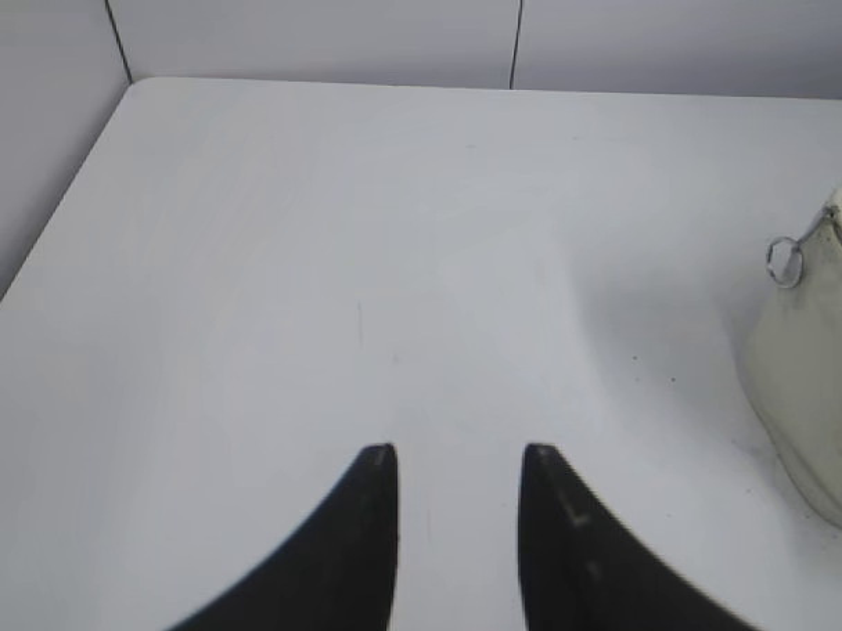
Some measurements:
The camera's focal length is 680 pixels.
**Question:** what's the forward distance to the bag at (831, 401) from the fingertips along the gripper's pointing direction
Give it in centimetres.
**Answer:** Approximately 22.9 cm.

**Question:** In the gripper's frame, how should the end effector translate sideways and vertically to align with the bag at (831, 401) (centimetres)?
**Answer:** The gripper should go 20.4 cm right and 10.3 cm down.

